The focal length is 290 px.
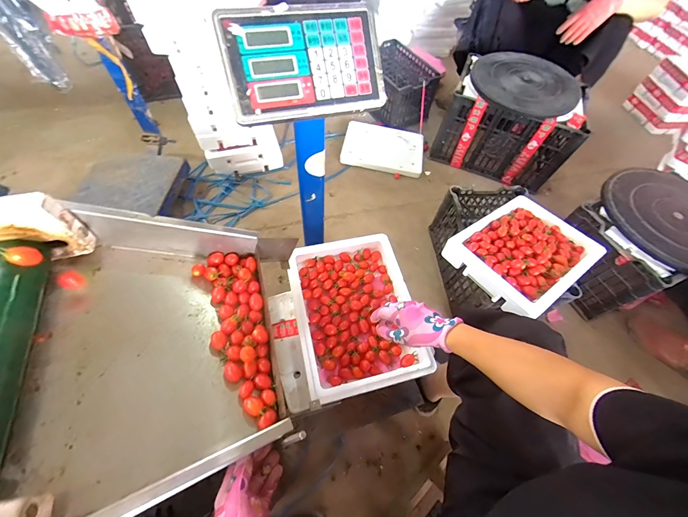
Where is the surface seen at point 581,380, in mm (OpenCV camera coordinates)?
(303, 155, 369)

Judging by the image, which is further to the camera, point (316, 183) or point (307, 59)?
point (316, 183)

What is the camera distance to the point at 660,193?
88.0 centimetres

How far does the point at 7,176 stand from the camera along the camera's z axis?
1.055 meters

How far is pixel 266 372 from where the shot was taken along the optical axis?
469 mm

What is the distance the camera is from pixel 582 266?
75.9 centimetres

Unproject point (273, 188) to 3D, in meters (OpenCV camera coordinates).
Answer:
(-0.278, -0.275, 1.137)

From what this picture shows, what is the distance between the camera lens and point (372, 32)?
447mm

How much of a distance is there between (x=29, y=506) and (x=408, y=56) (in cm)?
165.0

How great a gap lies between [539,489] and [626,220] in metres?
0.868

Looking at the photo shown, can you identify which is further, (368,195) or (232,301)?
(368,195)

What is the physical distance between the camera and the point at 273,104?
436 mm

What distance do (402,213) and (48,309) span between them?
101.1cm

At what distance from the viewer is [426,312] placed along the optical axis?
497 millimetres

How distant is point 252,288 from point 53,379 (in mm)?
279

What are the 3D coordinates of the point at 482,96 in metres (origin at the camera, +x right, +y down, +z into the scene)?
(0.478, -0.560, 1.002)

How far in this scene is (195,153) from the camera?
1214 millimetres

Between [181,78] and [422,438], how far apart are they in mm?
1208

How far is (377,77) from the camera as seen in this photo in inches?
18.29

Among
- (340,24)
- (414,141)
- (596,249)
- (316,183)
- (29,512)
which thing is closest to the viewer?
(29,512)

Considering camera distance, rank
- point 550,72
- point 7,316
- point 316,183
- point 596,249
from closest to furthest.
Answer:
point 7,316 < point 316,183 < point 596,249 < point 550,72

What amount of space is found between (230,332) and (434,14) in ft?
5.849

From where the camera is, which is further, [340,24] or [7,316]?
[340,24]
